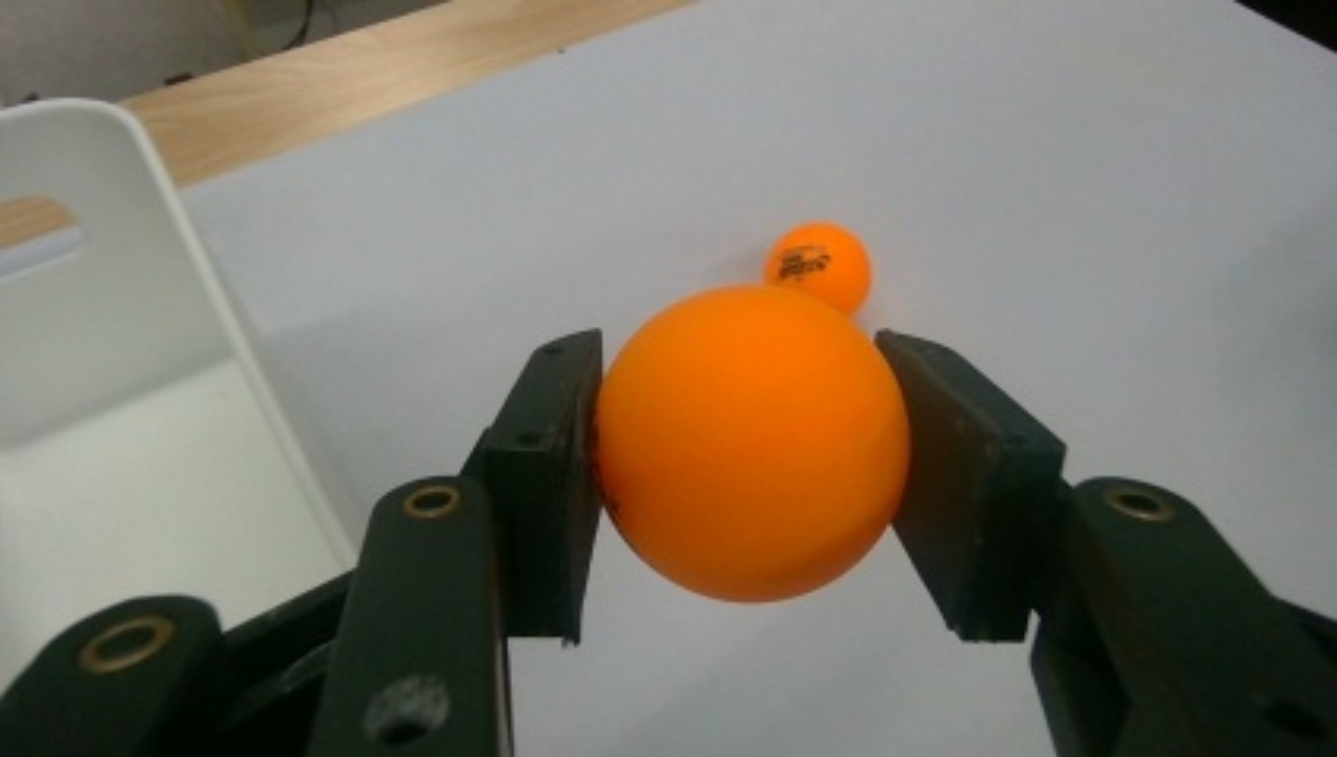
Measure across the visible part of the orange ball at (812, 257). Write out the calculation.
Physical span: about 3.6 cm
Edges: (776, 243), (870, 280)
Apparent span = sqrt((870 - 776)^2 + (280 - 243)^2) = 101 px
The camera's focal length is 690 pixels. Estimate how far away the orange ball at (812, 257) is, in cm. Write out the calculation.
Depth = focal length * physical span / apparent span = 690 * 3.6 / 101 = 24.6 cm
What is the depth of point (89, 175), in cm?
18.4
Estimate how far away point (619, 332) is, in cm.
26.6
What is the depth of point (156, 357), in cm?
22.7
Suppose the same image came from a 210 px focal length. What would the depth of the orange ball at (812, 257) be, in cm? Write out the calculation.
Depth = focal length * physical span / apparent span = 210 * 3.6 / 101 = 7.5 cm
